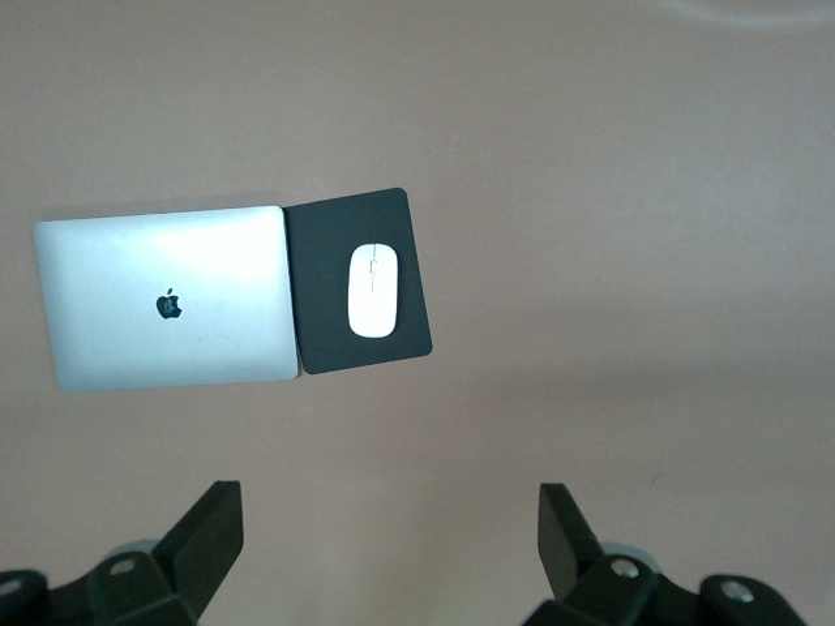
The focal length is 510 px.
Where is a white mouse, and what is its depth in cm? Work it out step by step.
Pixel: (372, 274)
Edge pixels: (373, 244), (373, 337)
Span in the image = 337 - 244 = 93 px
Actual span: about 11.2 cm
Distance from the camera = focal length * actual span / span in the image = 510 * 11.2 / 93 = 61.4 cm
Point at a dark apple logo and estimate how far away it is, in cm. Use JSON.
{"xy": [166, 303], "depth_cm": 61.2}
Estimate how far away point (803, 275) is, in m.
0.626
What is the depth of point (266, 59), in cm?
59.0
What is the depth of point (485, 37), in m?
0.591
